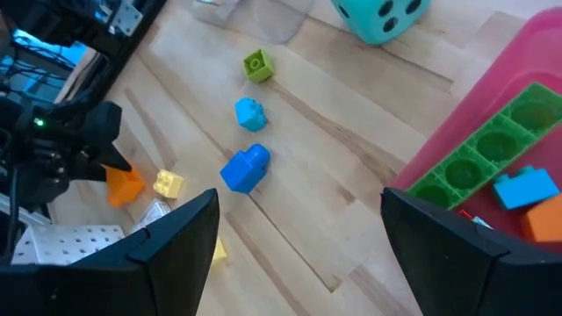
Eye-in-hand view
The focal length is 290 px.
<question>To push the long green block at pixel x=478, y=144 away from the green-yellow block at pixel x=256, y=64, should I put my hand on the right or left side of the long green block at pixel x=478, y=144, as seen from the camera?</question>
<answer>left</answer>
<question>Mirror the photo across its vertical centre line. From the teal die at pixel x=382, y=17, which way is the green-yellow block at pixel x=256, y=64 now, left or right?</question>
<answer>right</answer>
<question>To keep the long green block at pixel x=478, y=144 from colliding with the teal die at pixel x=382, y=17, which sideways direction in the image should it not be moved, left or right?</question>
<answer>left</answer>
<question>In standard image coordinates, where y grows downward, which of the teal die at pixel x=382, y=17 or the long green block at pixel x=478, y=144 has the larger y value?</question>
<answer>the long green block</answer>
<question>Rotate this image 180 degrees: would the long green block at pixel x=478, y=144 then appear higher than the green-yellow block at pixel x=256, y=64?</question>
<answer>yes</answer>
